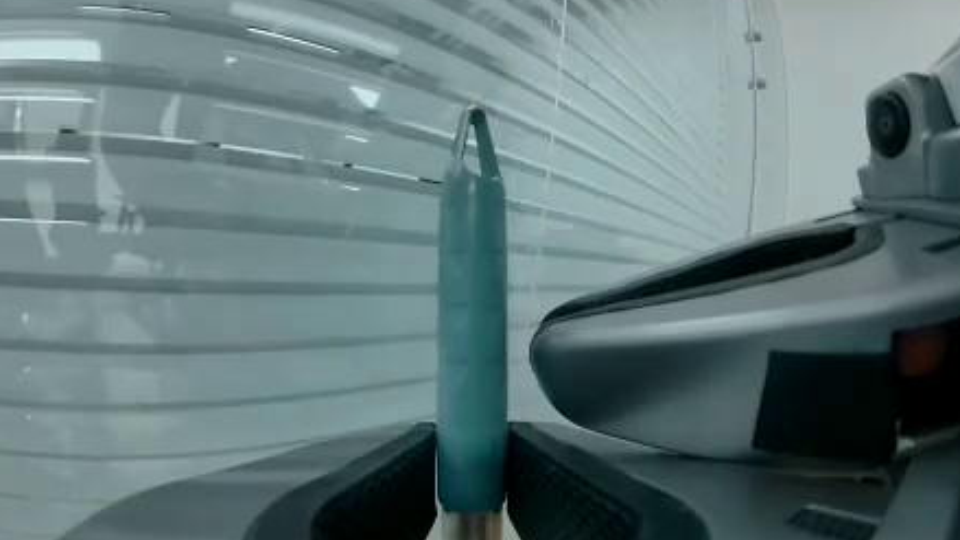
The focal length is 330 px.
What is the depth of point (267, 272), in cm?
11.8
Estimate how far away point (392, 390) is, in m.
0.159
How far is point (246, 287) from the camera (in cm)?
11.3
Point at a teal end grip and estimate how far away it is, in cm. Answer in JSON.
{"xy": [471, 433], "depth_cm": 9.6}
